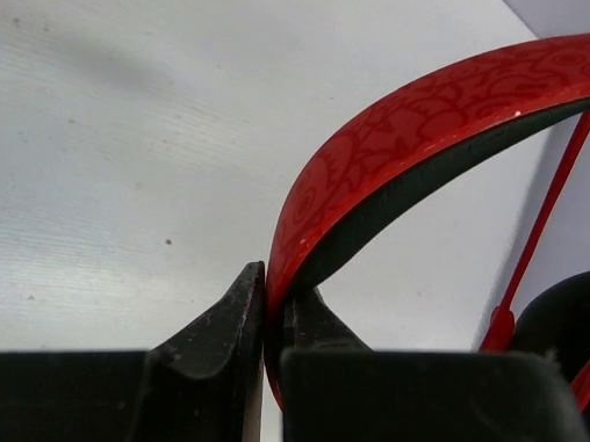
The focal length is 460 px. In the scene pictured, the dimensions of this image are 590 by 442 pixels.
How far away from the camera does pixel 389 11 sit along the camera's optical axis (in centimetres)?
47.7

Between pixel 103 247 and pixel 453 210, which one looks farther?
pixel 453 210

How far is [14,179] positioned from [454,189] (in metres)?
0.513

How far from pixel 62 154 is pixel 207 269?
16.1 cm

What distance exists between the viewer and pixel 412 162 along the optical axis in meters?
0.091

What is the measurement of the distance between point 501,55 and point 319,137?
378 mm

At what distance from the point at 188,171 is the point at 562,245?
64.5 cm

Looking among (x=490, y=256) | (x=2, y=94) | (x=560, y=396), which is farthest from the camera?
(x=490, y=256)

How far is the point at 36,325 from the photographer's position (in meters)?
0.355

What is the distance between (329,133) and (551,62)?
390mm

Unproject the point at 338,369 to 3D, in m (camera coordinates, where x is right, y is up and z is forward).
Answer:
(0.003, -0.011, 0.034)

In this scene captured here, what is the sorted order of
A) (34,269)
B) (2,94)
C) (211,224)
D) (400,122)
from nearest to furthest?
(400,122) < (2,94) < (34,269) < (211,224)

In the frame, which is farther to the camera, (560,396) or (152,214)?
(152,214)

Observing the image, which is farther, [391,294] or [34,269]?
[391,294]

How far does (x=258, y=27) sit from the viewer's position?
0.398 m

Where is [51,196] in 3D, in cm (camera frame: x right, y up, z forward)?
(-18.1, 1.8, 33.8)

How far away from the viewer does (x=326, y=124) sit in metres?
0.468

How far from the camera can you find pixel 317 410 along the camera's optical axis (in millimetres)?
32

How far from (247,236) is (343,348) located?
14.65 inches

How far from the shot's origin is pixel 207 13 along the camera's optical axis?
1.212 ft

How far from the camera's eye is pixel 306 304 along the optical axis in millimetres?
105

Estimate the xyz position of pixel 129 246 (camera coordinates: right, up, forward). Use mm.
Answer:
(-139, -21, 382)

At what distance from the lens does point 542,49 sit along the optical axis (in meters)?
0.089
